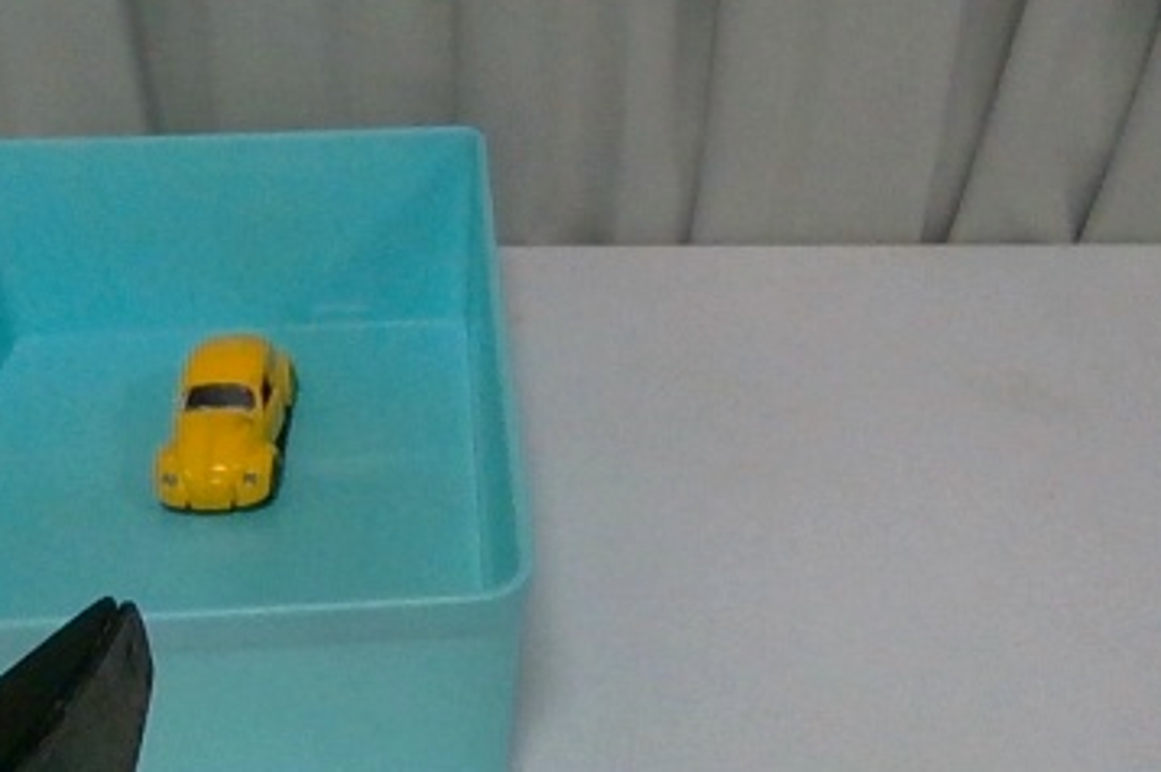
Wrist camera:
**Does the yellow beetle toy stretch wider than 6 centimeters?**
no

